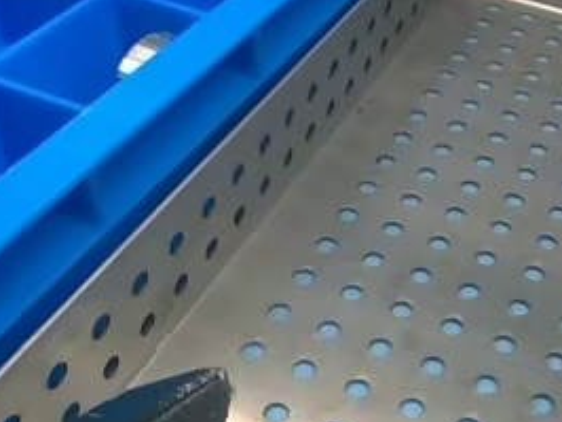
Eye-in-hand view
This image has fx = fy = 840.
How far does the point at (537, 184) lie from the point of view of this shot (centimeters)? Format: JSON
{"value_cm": 29.1}
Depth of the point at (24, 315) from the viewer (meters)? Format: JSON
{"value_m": 0.198}
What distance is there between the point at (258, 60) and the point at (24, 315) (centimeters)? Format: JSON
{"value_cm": 11.6}
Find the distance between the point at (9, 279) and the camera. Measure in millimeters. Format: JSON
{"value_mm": 198}
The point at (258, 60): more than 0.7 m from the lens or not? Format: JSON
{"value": false}
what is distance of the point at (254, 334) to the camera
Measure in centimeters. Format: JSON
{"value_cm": 24.0}
